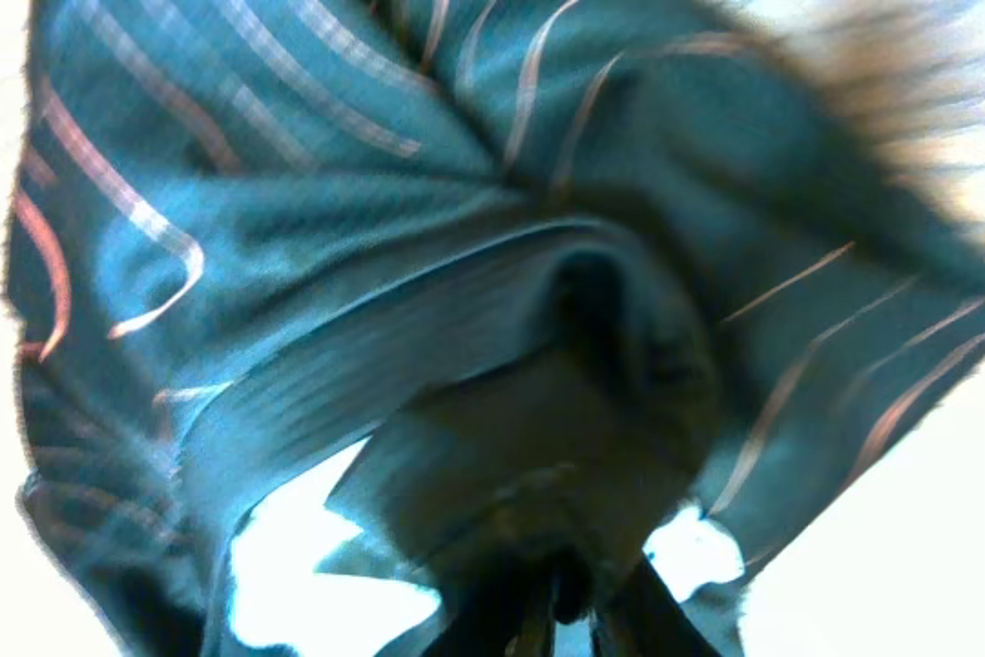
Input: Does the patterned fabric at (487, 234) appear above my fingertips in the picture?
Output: Yes
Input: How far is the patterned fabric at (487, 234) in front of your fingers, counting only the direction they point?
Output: 0.027 m
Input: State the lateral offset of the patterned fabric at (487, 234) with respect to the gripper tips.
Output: Left by 0.014 m
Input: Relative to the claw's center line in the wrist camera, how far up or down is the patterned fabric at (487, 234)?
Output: Up by 0.043 m
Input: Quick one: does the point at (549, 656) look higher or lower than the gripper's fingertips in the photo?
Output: Lower
